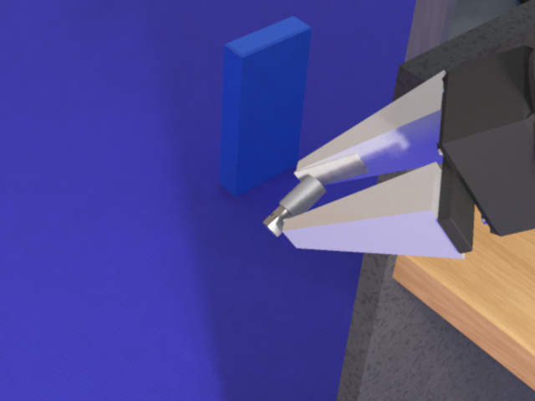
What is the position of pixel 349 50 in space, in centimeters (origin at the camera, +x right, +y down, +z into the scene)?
(20.7, -37.7, 227.1)

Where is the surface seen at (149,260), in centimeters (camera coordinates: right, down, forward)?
(-22.2, 11.2, 169.9)

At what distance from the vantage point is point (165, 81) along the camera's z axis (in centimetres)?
212.6

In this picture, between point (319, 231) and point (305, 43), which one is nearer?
point (319, 231)

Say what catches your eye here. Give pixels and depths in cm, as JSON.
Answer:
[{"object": "plug", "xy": [295, 203], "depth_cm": 42.5}]

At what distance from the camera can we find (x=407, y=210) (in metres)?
0.363

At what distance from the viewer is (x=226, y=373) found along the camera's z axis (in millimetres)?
1517

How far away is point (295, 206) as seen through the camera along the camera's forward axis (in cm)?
42.4

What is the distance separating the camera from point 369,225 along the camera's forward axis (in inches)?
14.94

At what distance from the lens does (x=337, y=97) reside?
6.955 feet

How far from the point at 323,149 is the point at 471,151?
9.6 cm

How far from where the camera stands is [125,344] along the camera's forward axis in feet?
5.083

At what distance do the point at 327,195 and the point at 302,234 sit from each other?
1459 millimetres

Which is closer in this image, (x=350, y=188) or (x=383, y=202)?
(x=383, y=202)

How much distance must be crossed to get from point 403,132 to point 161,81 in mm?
1766

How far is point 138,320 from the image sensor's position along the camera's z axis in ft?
5.217

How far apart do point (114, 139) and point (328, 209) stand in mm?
1603

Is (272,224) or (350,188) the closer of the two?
(272,224)
